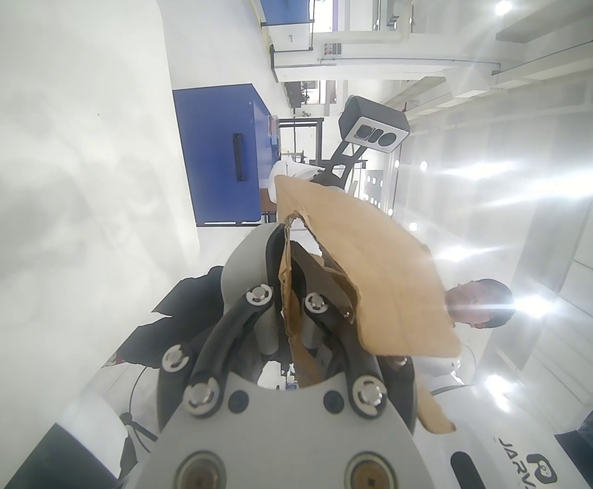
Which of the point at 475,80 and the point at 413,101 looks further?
the point at 413,101

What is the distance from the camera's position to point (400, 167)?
6.660 metres

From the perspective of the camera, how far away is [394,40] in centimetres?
431.4

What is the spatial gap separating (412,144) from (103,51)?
284.34 inches

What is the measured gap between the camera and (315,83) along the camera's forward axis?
20.395ft

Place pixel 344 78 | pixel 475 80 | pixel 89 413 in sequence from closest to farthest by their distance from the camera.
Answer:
pixel 89 413 < pixel 475 80 < pixel 344 78

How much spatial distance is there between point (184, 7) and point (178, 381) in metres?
2.649

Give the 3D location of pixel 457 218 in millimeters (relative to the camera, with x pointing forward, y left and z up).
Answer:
(4926, -3540, 572)

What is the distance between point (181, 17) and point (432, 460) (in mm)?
2697

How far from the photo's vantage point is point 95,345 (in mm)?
289

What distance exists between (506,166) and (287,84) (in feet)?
18.481

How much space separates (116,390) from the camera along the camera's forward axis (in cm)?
109.0

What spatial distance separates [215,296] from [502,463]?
0.861m

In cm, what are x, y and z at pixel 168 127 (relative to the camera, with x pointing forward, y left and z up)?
(47.3, 28.0, 25.6)

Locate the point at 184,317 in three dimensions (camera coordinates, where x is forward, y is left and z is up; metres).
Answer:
(0.853, 0.436, -0.283)

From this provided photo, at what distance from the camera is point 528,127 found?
3.456 meters

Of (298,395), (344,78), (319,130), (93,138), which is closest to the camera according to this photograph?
(298,395)

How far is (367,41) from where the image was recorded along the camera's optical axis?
4.488 m

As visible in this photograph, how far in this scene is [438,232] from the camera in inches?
216.10

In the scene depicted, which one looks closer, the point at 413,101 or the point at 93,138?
the point at 93,138

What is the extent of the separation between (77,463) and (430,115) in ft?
24.264

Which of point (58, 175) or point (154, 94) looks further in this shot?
point (154, 94)

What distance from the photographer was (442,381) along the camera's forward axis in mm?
398
